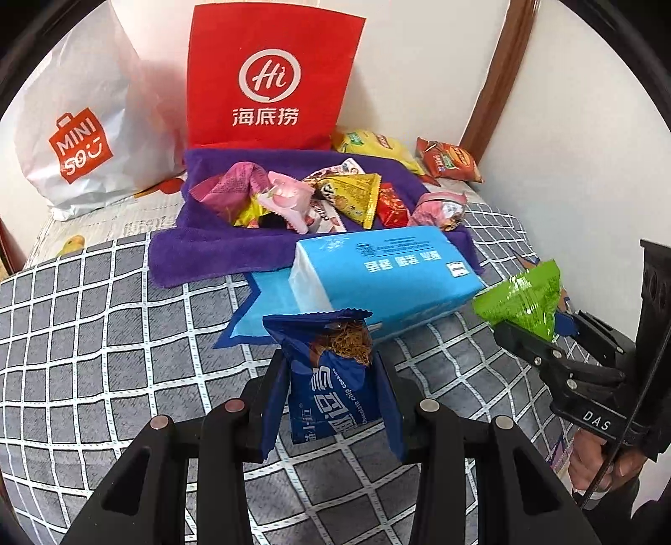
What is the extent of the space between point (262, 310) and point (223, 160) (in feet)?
0.802

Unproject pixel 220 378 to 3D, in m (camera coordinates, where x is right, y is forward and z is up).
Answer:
(-0.081, 0.170, -0.064)

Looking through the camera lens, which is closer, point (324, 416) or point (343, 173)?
point (324, 416)

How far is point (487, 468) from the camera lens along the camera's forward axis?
52mm

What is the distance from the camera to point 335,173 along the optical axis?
1.121ft

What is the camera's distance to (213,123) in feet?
0.919

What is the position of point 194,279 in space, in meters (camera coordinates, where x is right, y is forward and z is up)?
(-0.124, 0.212, 0.011)

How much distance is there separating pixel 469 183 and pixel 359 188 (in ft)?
1.879

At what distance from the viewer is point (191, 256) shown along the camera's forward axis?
0.196 meters

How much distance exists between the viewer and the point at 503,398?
197mm

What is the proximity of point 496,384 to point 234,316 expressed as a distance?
256mm

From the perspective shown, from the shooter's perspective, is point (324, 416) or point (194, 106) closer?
point (324, 416)

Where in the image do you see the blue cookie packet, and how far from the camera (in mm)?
(334, 377), 105 mm

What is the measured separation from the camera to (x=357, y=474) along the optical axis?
0.470 ft

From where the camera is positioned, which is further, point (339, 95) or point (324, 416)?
point (339, 95)

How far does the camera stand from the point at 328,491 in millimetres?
132

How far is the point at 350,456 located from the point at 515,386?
0.191m

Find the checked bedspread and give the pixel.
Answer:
[84, 336]

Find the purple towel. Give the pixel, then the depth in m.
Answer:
(218, 247), 0.202 m

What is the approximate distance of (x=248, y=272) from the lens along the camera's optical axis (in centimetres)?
23.1
